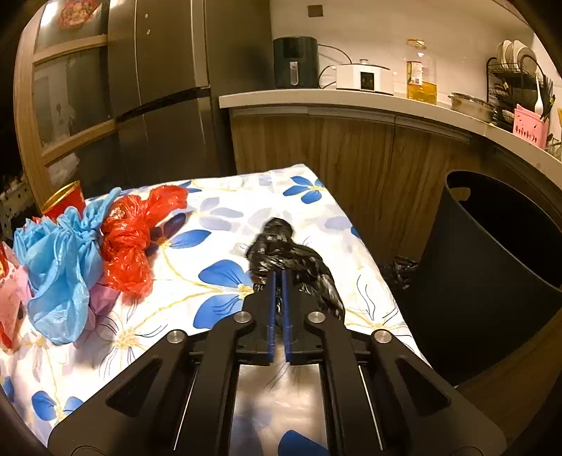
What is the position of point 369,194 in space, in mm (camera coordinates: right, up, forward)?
(331, 105, 723)

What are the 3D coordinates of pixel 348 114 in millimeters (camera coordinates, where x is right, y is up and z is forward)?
(230, 351, 604)

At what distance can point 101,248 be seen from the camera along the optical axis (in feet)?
0.487

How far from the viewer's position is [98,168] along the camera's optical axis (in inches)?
37.04

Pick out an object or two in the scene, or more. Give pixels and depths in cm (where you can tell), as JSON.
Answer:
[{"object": "black bag", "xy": [295, 256], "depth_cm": 13.6}, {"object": "table", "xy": [225, 207], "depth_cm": 29.6}, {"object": "bin", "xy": [492, 253]}]

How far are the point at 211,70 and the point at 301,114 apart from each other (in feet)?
1.273

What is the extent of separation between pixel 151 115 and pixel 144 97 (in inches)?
4.09

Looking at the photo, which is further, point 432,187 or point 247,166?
point 247,166

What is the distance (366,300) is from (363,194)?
641 millimetres

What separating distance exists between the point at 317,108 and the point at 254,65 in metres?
0.532

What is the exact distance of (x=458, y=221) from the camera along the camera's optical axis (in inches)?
5.18

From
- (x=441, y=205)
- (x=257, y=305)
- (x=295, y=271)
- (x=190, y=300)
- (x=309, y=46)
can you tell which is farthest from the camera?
(x=309, y=46)

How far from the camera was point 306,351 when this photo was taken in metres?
0.065

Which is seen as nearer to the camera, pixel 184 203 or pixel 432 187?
pixel 184 203

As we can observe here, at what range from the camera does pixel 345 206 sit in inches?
31.07

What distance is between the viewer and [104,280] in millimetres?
134

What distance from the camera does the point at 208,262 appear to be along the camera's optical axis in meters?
0.192

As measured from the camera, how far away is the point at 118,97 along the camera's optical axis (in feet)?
2.424
